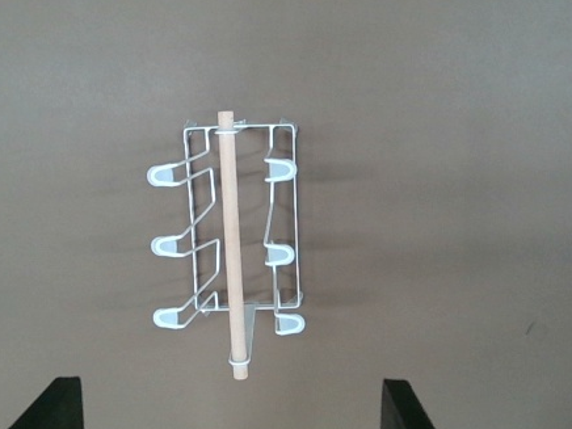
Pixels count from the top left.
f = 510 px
Camera distance of the surface at column 138, row 326 in meters? Answer in JSON.
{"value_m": 0.658}
Camera distance of the surface at column 353, row 206 in meters? Answer in JSON.
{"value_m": 0.634}
Camera distance of the surface at column 273, row 151 in meters? Answer in JSON.
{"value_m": 0.618}
Camera distance of the surface at column 513, row 79 in meters? Answer in JSON.
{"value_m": 0.610}
Camera distance of the surface at column 24, row 240 in meters? Answer in JSON.
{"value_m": 0.635}
Camera distance of the surface at column 194, row 417 in meters? Answer in JSON.
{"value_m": 0.683}
Tell me the distance from the camera to the surface at column 336, row 356. Report lengths in meters. Answer in JSON.
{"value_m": 0.670}
